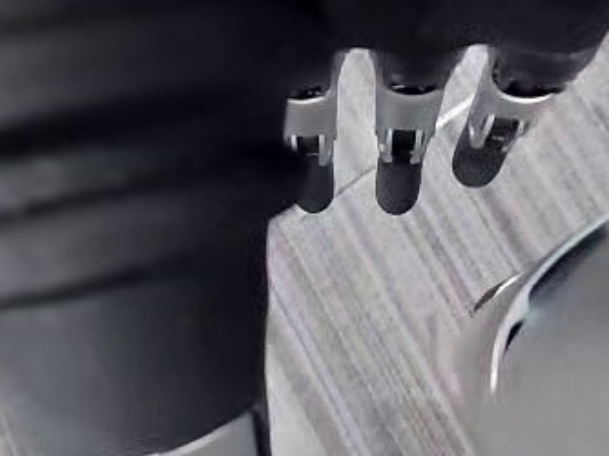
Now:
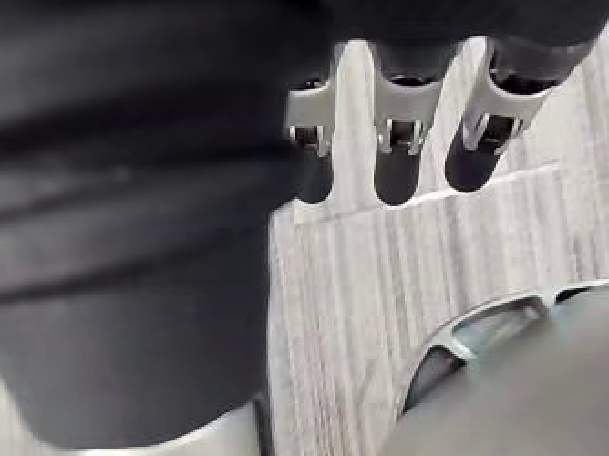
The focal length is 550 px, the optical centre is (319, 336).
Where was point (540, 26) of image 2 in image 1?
on the gripper
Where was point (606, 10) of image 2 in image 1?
on the gripper
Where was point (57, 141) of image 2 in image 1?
on the gripper
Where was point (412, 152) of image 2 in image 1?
on the gripper
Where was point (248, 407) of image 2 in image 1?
on the gripper
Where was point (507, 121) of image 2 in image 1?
on the gripper
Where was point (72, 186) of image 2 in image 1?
on the gripper
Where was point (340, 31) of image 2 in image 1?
on the gripper
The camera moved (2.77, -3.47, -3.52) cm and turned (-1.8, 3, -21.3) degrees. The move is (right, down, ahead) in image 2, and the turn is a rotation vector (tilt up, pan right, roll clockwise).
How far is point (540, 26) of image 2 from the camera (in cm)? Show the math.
Match in image 1: it moves with the camera, so can't triangulate
Depth by eye ≈ 8.4 cm
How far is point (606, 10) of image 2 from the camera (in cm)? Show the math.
Match in image 1: it moves with the camera, so can't triangulate
Depth by eye ≈ 8.7 cm
